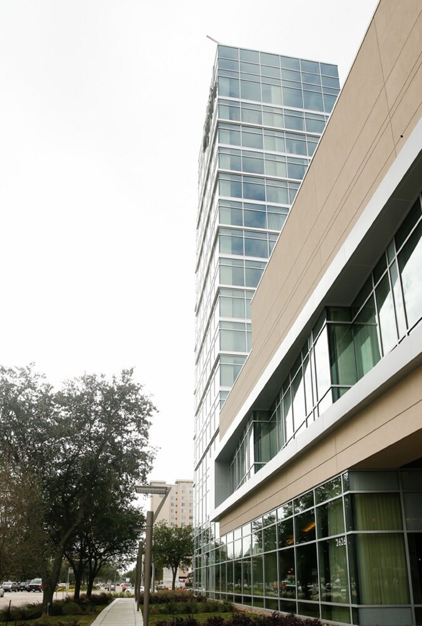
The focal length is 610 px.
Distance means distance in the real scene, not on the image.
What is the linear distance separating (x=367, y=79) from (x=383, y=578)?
36.0 feet

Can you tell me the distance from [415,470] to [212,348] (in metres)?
31.0

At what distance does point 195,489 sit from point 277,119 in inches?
1238

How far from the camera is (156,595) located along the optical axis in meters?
38.1

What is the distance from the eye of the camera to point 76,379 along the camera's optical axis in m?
35.8

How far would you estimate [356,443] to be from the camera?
13.6 metres

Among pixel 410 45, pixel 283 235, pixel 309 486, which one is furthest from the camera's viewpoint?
pixel 283 235

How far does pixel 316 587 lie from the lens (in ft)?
52.3

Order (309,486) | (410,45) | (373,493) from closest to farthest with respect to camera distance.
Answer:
(410,45) < (373,493) < (309,486)

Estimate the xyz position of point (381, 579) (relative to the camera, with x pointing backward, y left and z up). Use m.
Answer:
(-12.95, -3.65, -5.68)

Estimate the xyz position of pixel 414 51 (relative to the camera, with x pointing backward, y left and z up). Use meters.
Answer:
(-11.45, -3.84, 4.94)

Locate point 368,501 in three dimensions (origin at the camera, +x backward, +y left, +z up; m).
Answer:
(-13.73, -3.57, -4.26)

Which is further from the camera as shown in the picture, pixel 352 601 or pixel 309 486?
pixel 309 486

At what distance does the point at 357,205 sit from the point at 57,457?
84.6 ft

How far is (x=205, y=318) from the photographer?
49344mm

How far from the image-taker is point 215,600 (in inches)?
1223

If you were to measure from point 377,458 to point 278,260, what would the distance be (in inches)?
396

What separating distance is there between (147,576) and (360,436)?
5.40 m

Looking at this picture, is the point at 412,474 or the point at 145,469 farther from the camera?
the point at 145,469

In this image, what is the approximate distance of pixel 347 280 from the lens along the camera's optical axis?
49.1ft

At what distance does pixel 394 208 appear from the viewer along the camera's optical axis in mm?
12297

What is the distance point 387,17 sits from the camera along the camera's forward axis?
12.7m

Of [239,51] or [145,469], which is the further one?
[239,51]
